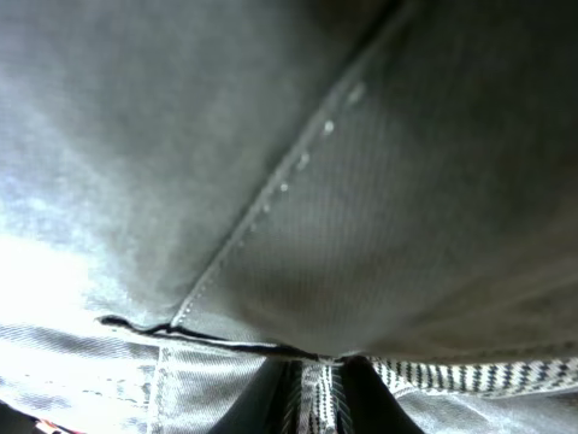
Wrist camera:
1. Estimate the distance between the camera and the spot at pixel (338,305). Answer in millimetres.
roughly 82 millimeters
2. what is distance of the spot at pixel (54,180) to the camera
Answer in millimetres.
roughly 76 millimeters
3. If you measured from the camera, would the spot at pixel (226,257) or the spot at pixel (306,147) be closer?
the spot at pixel (306,147)
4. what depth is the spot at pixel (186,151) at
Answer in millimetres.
roughly 66 millimeters
